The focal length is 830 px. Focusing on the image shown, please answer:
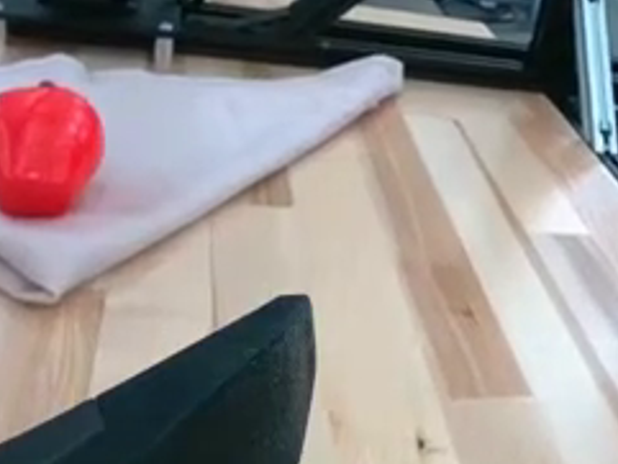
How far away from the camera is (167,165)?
1.558ft

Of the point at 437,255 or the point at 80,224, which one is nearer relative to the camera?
the point at 80,224

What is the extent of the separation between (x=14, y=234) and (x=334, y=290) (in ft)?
0.462

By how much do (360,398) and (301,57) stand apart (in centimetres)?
36.9

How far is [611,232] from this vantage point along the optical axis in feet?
1.627

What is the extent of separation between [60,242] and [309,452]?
0.150 metres

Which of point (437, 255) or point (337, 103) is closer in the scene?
point (437, 255)

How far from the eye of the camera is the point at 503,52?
27.87 inches

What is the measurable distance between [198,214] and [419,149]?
17.8 centimetres

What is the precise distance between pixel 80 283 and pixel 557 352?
0.215m

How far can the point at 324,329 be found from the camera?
380 mm

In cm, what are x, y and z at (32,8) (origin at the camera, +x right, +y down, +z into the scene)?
(-18.5, -15.4, 61.0)

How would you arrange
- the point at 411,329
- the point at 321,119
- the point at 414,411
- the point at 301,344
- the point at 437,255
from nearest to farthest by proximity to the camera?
1. the point at 301,344
2. the point at 414,411
3. the point at 411,329
4. the point at 437,255
5. the point at 321,119

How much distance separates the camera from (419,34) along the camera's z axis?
2.285 ft

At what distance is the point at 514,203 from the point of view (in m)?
0.508

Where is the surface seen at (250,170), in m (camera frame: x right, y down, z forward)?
(-0.031, -0.035, 0.479)

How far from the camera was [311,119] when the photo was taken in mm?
546

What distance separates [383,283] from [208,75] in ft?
0.843

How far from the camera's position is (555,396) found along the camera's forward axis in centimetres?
35.9

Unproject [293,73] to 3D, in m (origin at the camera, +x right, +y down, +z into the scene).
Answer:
(-0.010, -0.121, 0.641)

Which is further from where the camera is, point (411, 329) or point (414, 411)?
point (411, 329)

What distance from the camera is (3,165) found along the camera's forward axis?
403mm

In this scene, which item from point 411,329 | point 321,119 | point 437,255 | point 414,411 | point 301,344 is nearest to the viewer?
point 301,344
